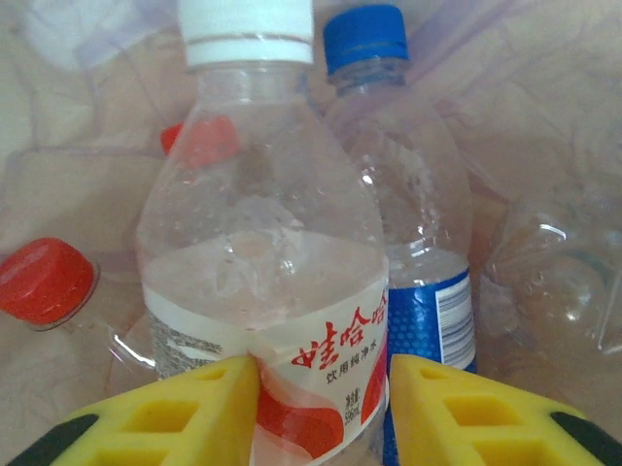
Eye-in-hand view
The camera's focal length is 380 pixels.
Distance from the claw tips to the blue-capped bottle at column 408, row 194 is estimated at 3in.
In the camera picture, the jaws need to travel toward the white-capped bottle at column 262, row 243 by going up.
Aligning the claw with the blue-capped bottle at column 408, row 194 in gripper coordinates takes 1in right and 1in up.
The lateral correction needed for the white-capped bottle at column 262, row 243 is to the left.
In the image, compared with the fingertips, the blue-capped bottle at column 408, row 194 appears higher.
